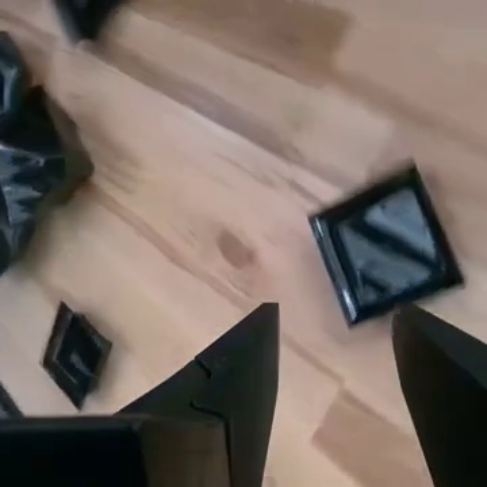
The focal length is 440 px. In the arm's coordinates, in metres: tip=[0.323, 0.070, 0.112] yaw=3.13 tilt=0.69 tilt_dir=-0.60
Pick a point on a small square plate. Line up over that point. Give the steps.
Small square plate: at (387, 257)
Going straight down, the gripper lands at: (462, 283)
Error right in the picture ~ -0.034 m
Error up in the picture ~ 0.012 m
Picture right, in the arm's axes = (cos(yaw), sin(yaw)) = (cos(3.13), sin(3.13)) = (-1.000, 0.012)
Picture up, in the arm's axes = (-sin(yaw), cos(yaw)) = (-0.012, -1.000)
Move = error right * picture right + error up * picture up = -0.034 * (-1.000, 0.012) + 0.012 * (-0.012, -1.000) = (0.034, -0.012) m
Target = tip + move = (0.323, 0.070) + (0.034, -0.012) = (0.357, 0.058) m
Distance to move = sqrt(0.034**2 + (-0.012)**2) = 0.036 m
Lined up before moving (within 0.02 m)? 0.036 >= 0.02, so no
